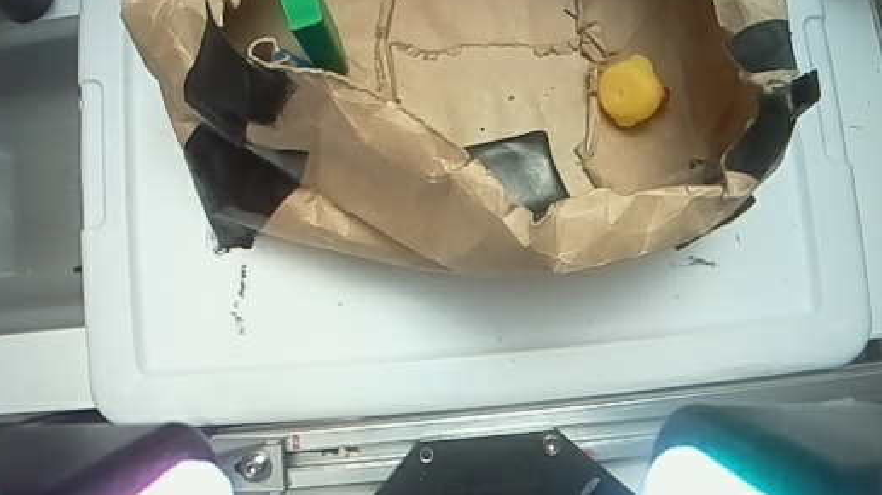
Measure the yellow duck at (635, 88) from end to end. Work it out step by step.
Physical size ≈ 3.0 cm
Edges: (602, 108), (656, 76)
Size in the image = √((656 − 602)² + (108 − 76)²) = 63 px
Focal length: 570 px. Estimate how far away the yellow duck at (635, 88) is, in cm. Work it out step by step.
Distance = focal length × physical size / size in the image = 570 × 3.0 / 63 = 27.1 cm
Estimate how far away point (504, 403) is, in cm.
28.6
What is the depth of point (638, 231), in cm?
19.4
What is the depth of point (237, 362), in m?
0.291
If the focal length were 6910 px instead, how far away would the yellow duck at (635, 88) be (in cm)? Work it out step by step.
Distance = focal length × physical size / size in the image = 6910 × 3.0 / 63 = 329.0 cm
